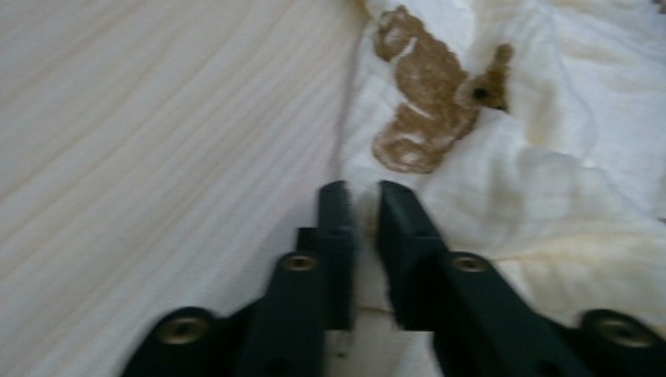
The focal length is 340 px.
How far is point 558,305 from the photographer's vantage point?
9.4 cm

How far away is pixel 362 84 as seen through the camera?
130 mm

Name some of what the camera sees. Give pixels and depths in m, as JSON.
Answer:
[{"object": "cloth", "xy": [566, 181], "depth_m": 0.095}]

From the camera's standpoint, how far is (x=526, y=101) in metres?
0.125

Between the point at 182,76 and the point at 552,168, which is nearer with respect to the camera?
the point at 552,168

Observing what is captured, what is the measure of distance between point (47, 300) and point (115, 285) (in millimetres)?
20

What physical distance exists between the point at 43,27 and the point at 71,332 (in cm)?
13.7

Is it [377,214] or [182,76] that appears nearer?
[377,214]

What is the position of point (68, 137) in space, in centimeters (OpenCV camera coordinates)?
(-10.2, -2.0, 13.0)

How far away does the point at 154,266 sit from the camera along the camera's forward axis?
0.363 ft

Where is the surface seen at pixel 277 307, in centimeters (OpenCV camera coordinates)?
(-1.0, 2.1, 5.9)

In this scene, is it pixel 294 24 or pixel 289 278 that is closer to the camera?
pixel 289 278

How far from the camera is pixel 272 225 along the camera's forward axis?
0.118 meters

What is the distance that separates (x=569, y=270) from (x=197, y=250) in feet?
0.373

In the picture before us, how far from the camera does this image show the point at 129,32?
0.502ft

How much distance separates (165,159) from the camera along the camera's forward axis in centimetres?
12.7

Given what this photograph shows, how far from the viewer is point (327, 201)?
0.091 m
